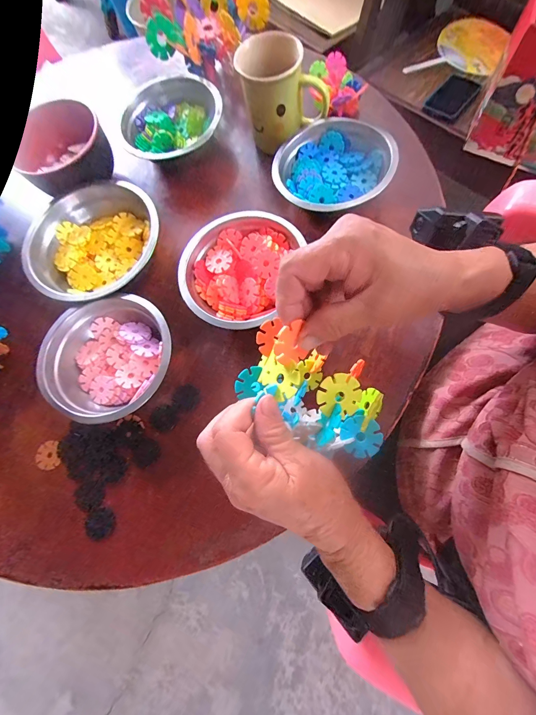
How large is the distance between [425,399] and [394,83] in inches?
32.02

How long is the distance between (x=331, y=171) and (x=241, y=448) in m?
0.37

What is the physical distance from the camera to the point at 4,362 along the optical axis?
0.41m

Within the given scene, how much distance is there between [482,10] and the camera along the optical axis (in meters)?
0.83

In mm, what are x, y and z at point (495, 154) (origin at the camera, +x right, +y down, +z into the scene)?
(461, -399, 613)

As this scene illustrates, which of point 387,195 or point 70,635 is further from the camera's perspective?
point 70,635

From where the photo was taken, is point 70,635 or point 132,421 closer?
point 132,421

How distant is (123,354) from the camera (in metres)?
0.37

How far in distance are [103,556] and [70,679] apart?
30.65 inches

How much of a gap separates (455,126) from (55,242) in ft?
2.64

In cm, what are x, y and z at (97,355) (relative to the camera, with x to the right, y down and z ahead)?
(-19.4, 0.3, 37.1)

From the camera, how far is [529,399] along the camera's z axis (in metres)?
0.20

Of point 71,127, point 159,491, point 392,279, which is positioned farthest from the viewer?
point 71,127

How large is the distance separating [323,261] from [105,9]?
1684 millimetres

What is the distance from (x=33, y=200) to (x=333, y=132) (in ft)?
1.32

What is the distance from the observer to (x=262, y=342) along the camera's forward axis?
0.23 metres

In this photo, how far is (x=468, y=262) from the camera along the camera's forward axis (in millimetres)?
187

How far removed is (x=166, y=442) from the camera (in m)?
0.34

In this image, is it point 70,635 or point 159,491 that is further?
point 70,635

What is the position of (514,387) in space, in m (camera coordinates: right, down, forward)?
(0.207, 0.027, 0.231)

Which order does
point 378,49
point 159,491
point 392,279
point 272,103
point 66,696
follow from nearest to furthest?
point 392,279
point 159,491
point 272,103
point 66,696
point 378,49

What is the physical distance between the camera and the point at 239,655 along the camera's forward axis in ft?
2.19

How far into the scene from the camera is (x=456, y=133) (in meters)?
0.68
